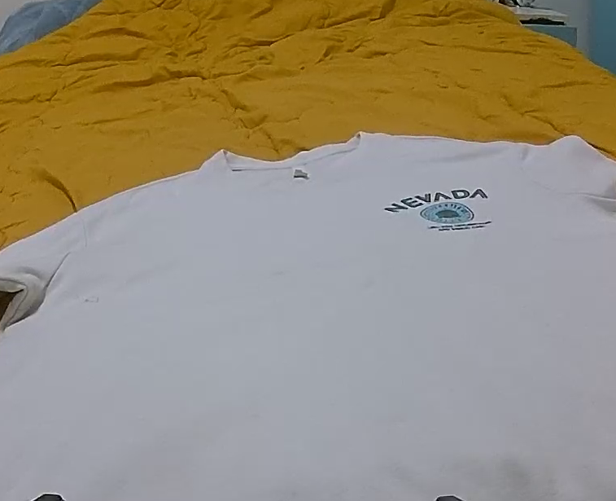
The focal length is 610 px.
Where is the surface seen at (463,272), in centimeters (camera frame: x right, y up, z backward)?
(10.8, -1.3, -41.0)

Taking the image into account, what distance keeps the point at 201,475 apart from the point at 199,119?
0.750m

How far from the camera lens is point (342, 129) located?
2.648 ft

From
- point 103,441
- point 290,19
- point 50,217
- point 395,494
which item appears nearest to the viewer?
point 395,494

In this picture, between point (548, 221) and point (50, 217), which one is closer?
point (548, 221)

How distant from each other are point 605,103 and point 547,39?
0.547 m

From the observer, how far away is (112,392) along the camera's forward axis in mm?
344

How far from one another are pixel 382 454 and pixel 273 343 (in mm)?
110

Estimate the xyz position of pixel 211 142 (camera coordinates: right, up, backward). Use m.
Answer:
(-0.133, 0.155, -0.838)

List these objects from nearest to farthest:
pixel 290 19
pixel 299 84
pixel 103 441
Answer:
pixel 103 441 < pixel 299 84 < pixel 290 19

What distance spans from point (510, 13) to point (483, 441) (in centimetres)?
159.1

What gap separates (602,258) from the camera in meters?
0.408

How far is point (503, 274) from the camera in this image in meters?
0.402

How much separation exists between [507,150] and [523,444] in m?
0.472

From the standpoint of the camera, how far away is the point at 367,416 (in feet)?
0.971

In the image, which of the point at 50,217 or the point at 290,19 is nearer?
the point at 50,217

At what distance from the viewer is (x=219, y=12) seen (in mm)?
1598

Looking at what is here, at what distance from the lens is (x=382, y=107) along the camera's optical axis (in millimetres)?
871

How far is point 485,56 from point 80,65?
0.973 meters

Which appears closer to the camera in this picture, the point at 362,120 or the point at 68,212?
the point at 68,212

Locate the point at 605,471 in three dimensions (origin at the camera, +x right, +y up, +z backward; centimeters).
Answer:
(14.6, -9.9, -25.1)

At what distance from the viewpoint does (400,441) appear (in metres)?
0.282

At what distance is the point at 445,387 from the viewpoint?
0.309 meters
